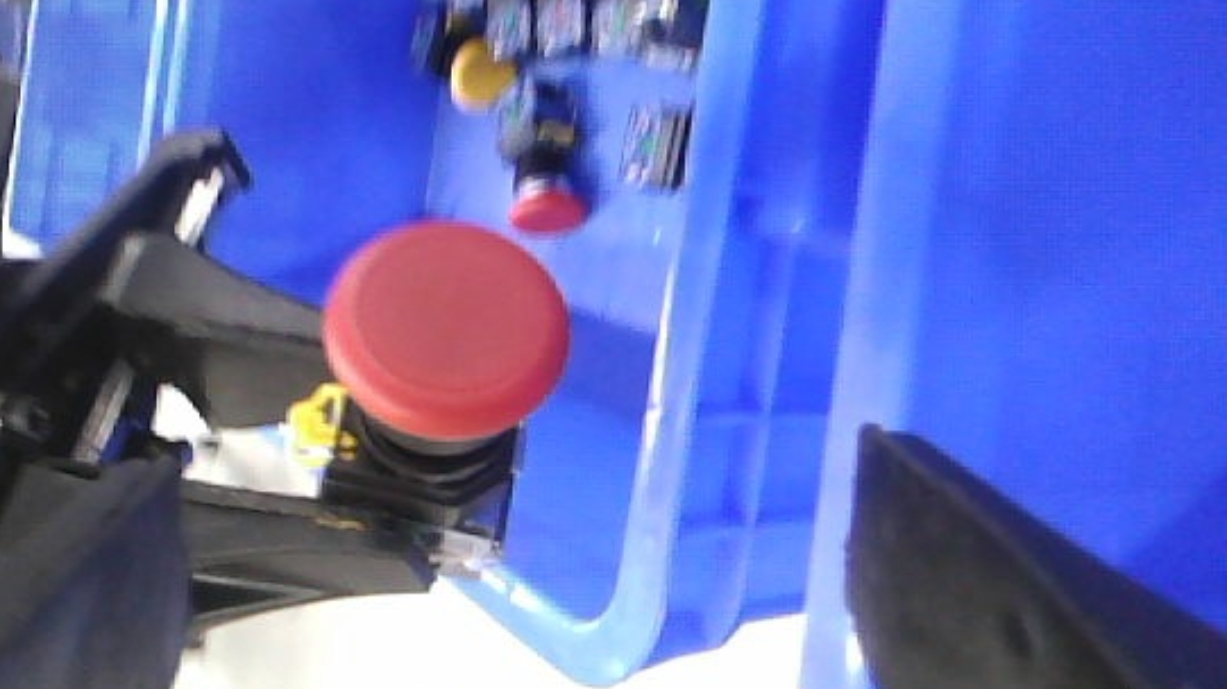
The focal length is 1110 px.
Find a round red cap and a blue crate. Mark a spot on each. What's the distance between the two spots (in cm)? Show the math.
Round red cap: pixel (447, 334), depth: about 16.4 cm
Blue crate: pixel (670, 481), depth: about 24.1 cm
Gap in the image plane: about 5.9 cm
Depth gap = 24.1 - 16.4 = 7.7 cm
Distance = sqrt(gap in the image plane^2 + depth gap^2) = sqrt(5.9^2 + 7.7^2) = 9.7 cm
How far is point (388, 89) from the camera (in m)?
0.640
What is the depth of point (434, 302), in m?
0.167
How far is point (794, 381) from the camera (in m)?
0.258
